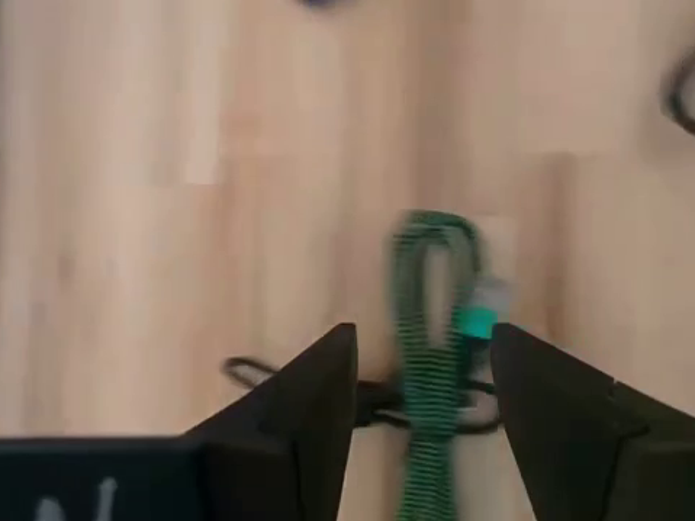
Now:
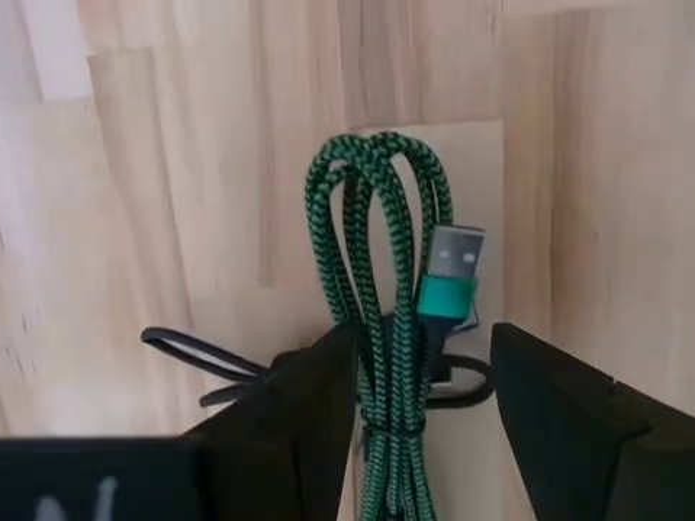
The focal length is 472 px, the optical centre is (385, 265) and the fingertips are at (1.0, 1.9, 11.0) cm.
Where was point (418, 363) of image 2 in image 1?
[454, 376]
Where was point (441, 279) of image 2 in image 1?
[476, 308]
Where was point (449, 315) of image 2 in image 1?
[478, 336]
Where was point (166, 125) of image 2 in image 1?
[272, 209]
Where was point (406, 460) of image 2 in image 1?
[434, 466]
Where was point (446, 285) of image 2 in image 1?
[478, 313]
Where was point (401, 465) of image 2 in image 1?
[430, 471]
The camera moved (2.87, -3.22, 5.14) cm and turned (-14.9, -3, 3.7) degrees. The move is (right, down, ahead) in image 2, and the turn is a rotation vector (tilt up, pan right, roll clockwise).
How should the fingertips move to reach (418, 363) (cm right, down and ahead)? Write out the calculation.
Match in image 1: (454, 376)
Lens distortion: small
Without the rotation = (454, 376) rotated by (14.9, 3, -3.7) degrees = (481, 246)
Disparity in y = 246 − 363 = -117 px
Pixels from centre = 246 − 265 = -19 px
Depth = (focal length × move down − pixels from centre × move ahead) / disparity = (472 × (-3.22) − (-19) × 5.14) / (-117) = (-1519.84 − (-97.66)) / (-117) = -1422.18 / (-117) = 12.2 cm
Right of the camera = (x − centre x) × depth / focal length = (418 − 385) × 12.2 / 472 = 0.9 cm
Down from the camera = (y − centre y) × depth / focal length = (363 − 265) × 12.2 / 472 = 2.5 cm
Offset = (right, down, depth) − fingertips = (0.9, 2.5, 12.2) − (1.0, 1.9, 11.0) = (-0.1, 0.6, 1.2) cm
Is that point where the fingertips would close? maybe
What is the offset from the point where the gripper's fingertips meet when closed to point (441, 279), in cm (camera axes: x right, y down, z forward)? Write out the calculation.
Match in image 1: (476, 308)
Lens distortion: small
Without the rotation = (476, 308) rotated by (14.9, 3, -3.7) degrees = (502, 177)
Disparity in y = 177 − 279 = -102 px
Pixels from centre = 177 − 265 = -88 px
Depth = (focal length × move down − pixels from centre × move ahead) / disparity = (472 × (-3.22) − (-88) × 5.14) / (-102) = (-1519.84 − (-452.32)) / (-102) = -1067.52 / (-102) = 10.5 cm
Right of the camera = (x − centre x) × depth / focal length = (441 − 385) × 10.5 / 472 = 1.2 cm
Down from the camera = (y − centre y) × depth / focal length = (279 − 265) × 10.5 / 472 = 0.3 cm
Offset = (right, down, depth) − fingertips = (1.2, 0.3, 10.5) − (1.0, 1.9, 11.0) = (0.2, -1.6, -0.5) cm
Is that point where the fingertips would close? maybe
